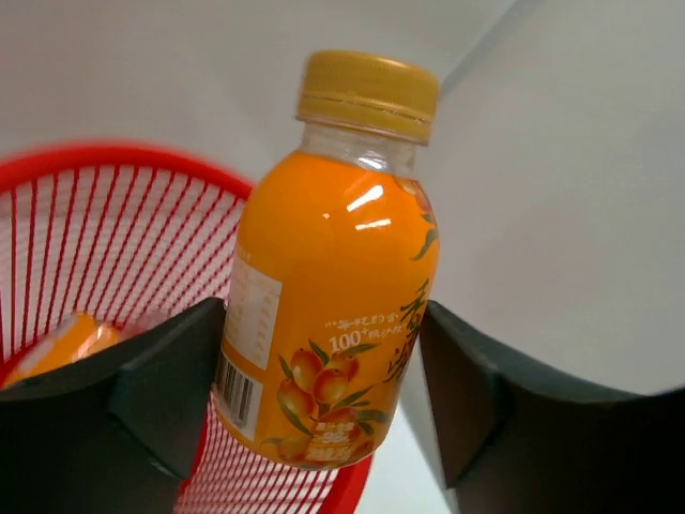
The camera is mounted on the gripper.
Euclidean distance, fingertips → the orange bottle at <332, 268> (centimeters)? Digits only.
4.1

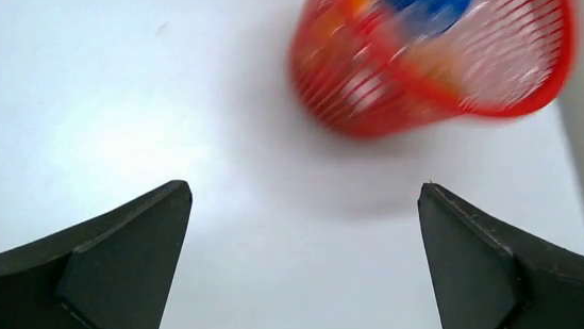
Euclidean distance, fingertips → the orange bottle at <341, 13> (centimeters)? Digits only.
21.6

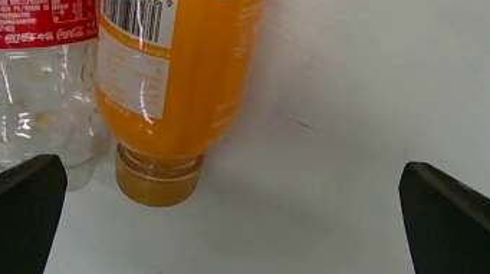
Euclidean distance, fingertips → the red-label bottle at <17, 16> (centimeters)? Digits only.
11.7

